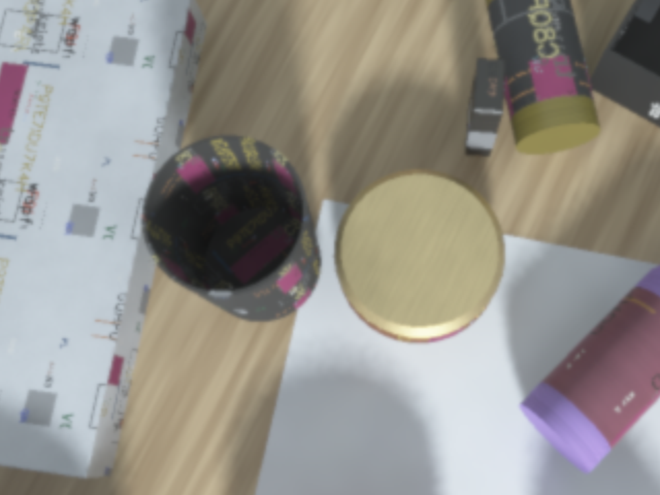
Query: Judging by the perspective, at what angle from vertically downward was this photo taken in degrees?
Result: 13 degrees
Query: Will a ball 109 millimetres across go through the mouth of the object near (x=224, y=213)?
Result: no
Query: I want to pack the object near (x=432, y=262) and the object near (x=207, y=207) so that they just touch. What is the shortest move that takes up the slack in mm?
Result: 8 millimetres
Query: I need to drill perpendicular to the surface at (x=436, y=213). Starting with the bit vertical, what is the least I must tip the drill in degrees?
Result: 0 degrees
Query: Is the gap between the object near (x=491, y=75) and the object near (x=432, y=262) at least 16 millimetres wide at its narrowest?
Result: yes
